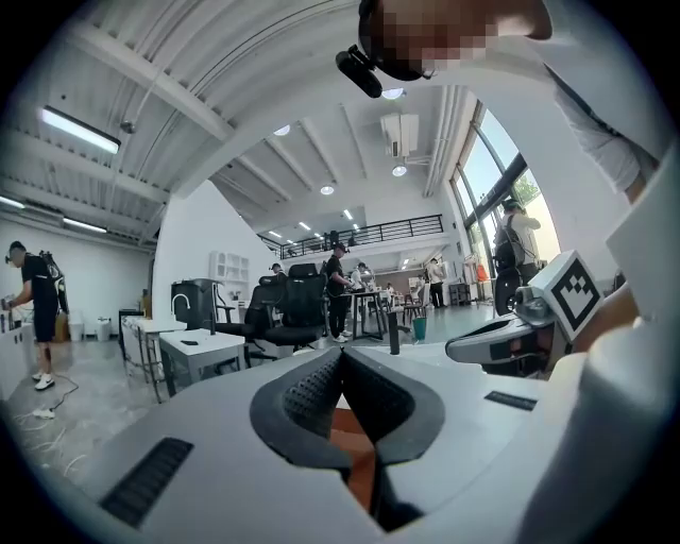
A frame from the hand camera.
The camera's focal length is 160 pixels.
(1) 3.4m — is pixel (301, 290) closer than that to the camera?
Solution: Yes.
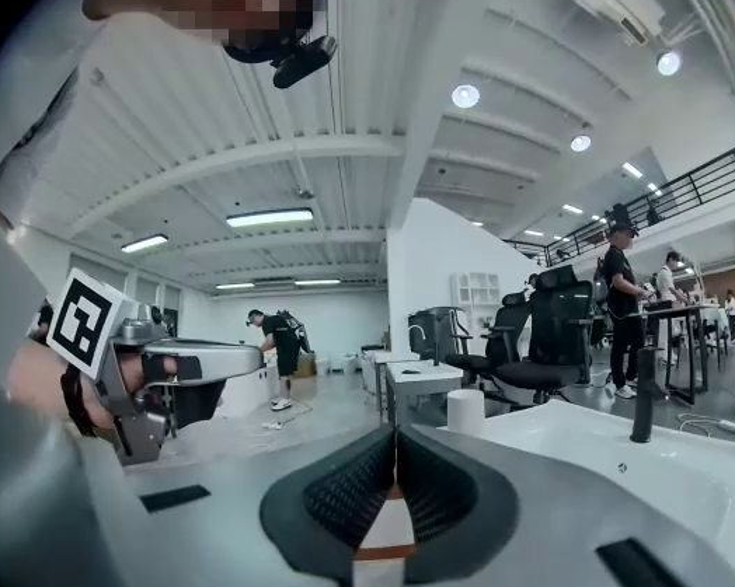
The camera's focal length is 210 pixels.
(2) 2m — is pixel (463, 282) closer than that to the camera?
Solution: No.
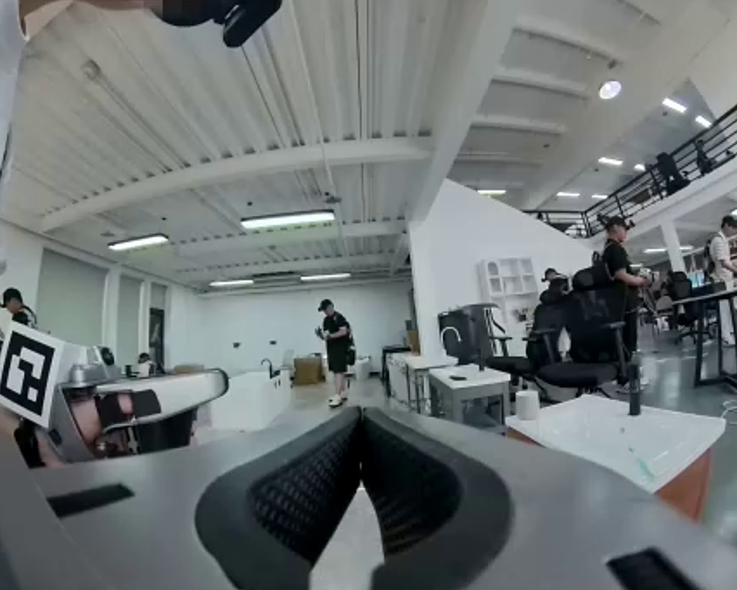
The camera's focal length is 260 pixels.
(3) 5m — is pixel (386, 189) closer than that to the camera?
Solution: Yes.
